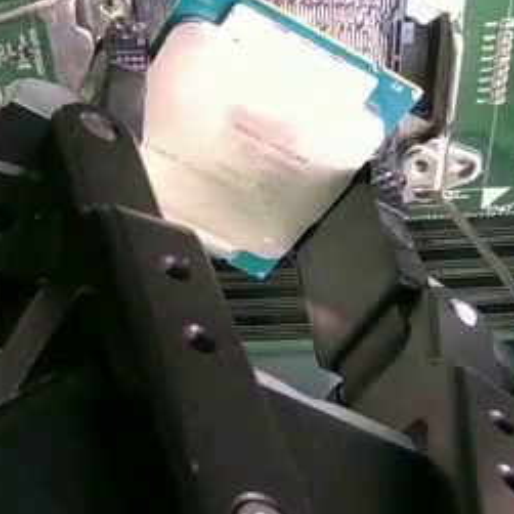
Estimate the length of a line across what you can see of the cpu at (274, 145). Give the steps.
Physical span ≈ 4.3 cm
Edges: (146, 73), (346, 186)
Span in the image = √((346 − 146)² + (186 − 73)²) = 230 px
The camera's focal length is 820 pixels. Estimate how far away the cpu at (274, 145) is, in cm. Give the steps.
Distance from the camera = focal length × physical span ÷ span in the image = 820 × 4.3 ÷ 230 = 15.3 cm
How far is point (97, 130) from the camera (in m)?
0.110
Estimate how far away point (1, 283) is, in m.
0.110
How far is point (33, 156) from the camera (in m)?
0.109
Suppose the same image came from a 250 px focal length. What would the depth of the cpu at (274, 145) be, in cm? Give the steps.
Distance from the camera = focal length × physical span ÷ span in the image = 250 × 4.3 ÷ 230 = 4.7 cm
